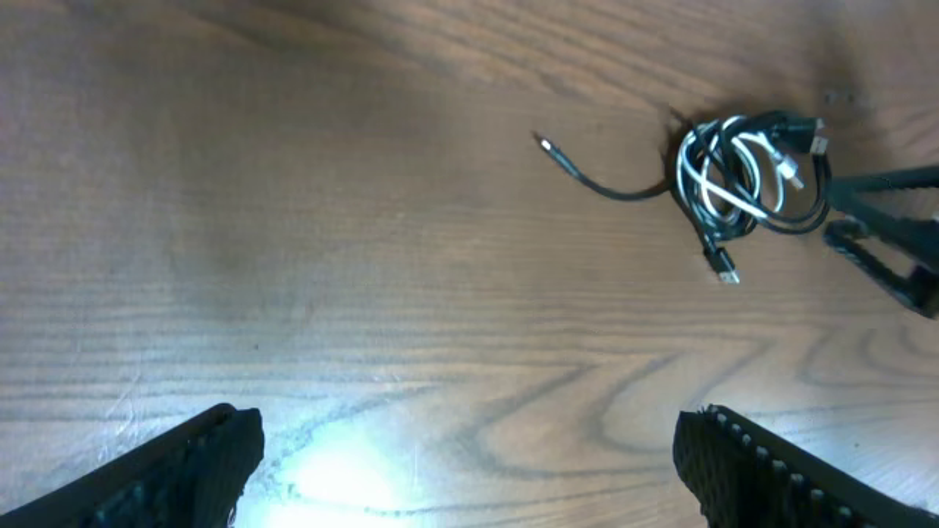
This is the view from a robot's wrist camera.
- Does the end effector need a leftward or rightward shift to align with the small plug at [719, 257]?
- In this image, the small plug at [719, 257] sits on the gripper's right.
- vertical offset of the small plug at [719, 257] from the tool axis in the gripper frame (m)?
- The up/down move of the end effector in its own frame that lines it up with the small plug at [719, 257] is 0.081m down.
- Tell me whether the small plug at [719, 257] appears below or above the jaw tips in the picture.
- The small plug at [719, 257] appears above the jaw tips in the picture.
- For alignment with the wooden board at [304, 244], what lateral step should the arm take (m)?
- Compared with the fingertips, the wooden board at [304, 244] sits off to the side by 0.086m left.
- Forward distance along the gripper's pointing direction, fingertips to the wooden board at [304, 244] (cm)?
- The remaining forward travel before the fingers are even with the wooden board at [304, 244] is 15.4cm.
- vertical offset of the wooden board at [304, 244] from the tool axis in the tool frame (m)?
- The TCP, moving up or down in gripper coordinates to center on the wooden board at [304, 244], needs to go 0.026m down.
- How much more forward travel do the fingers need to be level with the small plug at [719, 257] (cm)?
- Along the gripper's pointing direction, the small plug at [719, 257] lies ahead of the fingertips by 25.7cm.
